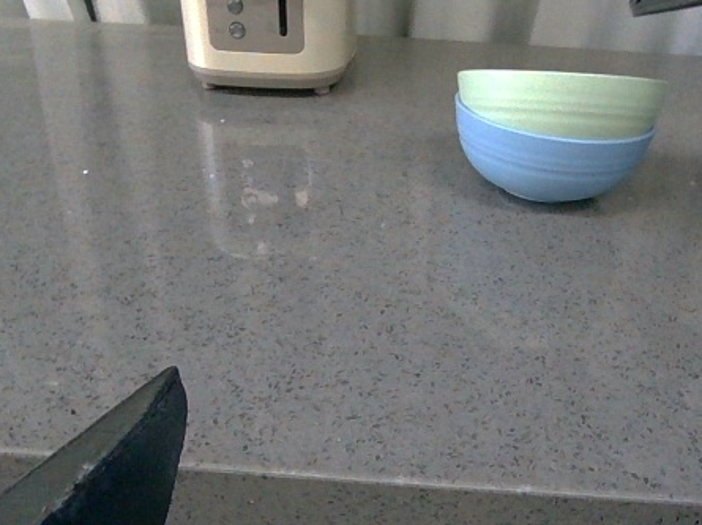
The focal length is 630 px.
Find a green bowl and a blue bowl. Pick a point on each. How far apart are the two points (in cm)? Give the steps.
Green bowl: at (567, 104), depth ≈ 36.9 cm
Blue bowl: at (538, 167), depth ≈ 37.9 cm
Difference in the image plane ≈ 3.8 cm
Depth difference = 37.9 − 36.9 = 1.0 cm
Distance = √(difference in the image plane² + depth difference²) = √(3.8² + 1.0²) = 3.9 cm
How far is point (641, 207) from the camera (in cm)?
43.2
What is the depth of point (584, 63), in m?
0.73
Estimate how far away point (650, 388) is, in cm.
28.2
